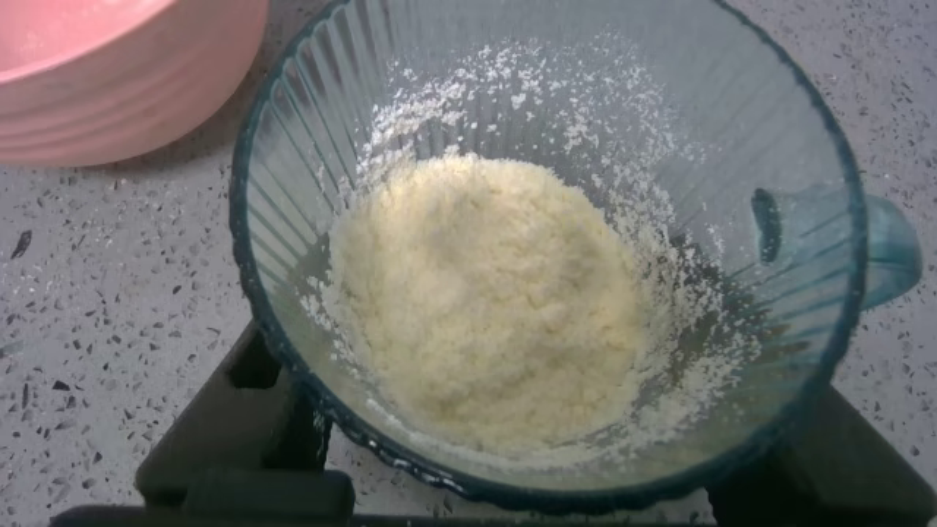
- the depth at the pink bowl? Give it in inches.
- About 4.6 inches.
